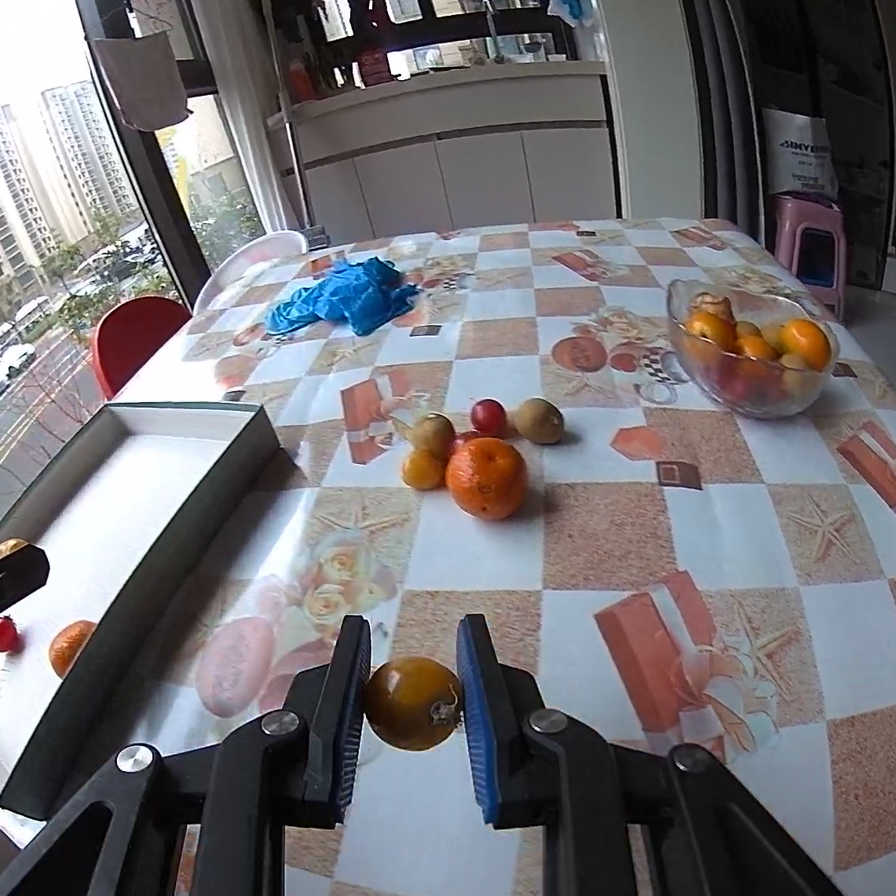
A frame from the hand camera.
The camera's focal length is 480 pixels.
[request] Roughly how far is the blue cloth at pixel (363, 294) from the orange at pixel (485, 474) in the actual scene? Report lengths in mm.
[reply] 291 millimeters or so.
[request] The orange at pixel (485, 474) width? Report lengths in mm.
[reply] Approximately 38 millimeters.
[request] I'm trying to tell which is farther from the camera, the blue cloth at pixel (363, 294) or the orange at pixel (485, 474).
[reply] The blue cloth.
